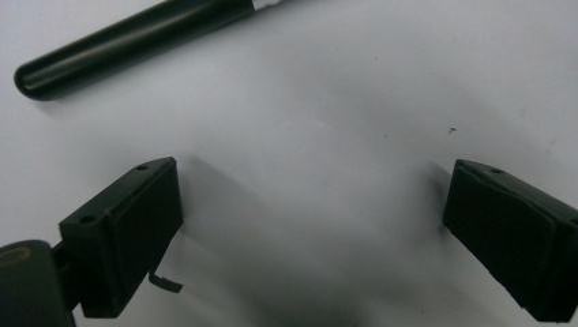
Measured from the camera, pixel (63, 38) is 0.094 meters away.
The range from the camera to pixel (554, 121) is 0.099 meters.
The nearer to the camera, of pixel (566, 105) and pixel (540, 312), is pixel (540, 312).
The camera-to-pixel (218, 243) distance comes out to 0.100 meters.
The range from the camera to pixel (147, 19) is 0.085 meters.
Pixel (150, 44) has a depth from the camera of 0.087 meters.
